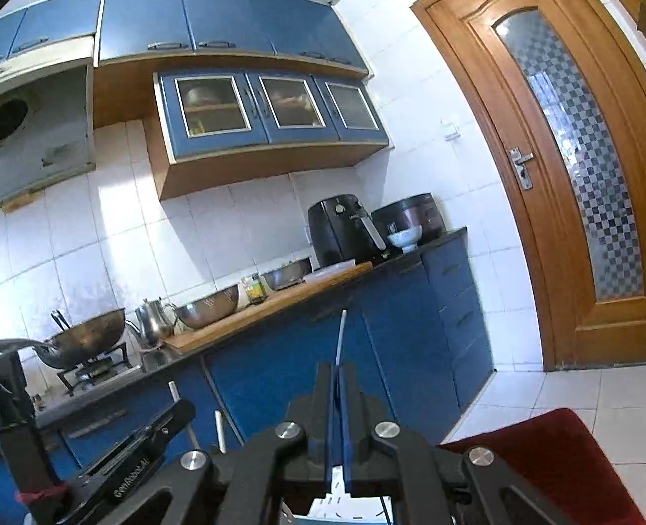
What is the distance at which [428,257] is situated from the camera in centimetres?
116.8

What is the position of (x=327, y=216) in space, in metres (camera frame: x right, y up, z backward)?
(0.019, 0.180, -1.186)

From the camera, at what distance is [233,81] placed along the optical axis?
102.7cm

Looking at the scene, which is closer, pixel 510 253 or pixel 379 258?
pixel 379 258

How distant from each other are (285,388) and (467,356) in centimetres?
93.9

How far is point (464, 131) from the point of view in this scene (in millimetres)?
1226

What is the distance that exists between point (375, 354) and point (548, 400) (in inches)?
34.44

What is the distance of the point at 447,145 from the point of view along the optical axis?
1.317 metres

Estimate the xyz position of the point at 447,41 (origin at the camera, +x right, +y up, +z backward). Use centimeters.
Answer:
(57.3, 108.1, -109.8)

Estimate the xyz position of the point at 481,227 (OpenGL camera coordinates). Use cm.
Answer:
(74.6, 17.9, -131.2)

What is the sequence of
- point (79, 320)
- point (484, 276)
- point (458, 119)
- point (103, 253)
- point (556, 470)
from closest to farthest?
point (556, 470) < point (79, 320) < point (103, 253) < point (458, 119) < point (484, 276)

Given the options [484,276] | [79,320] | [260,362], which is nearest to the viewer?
[260,362]

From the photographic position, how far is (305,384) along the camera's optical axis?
29.26 inches

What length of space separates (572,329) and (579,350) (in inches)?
4.62

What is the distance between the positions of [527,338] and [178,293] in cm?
159.4

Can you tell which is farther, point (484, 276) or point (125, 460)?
point (484, 276)

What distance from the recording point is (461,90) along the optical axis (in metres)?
1.156

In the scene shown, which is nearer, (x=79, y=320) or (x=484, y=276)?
(x=79, y=320)

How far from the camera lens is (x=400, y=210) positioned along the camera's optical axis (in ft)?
4.349

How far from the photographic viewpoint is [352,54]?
140.0cm

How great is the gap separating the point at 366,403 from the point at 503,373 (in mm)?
1675

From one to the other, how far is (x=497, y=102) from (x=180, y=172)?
4.294ft

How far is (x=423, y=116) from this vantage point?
53.34 inches
